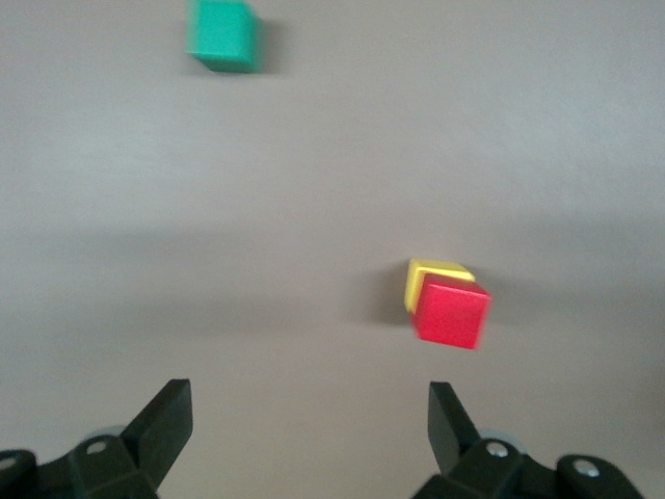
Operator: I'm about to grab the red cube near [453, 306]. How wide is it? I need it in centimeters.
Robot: 5.3 centimetres
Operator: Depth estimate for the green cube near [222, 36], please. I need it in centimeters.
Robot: 35.1 centimetres
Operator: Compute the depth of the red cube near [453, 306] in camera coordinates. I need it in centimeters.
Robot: 32.0 centimetres
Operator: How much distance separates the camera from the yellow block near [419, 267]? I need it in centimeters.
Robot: 37.6 centimetres
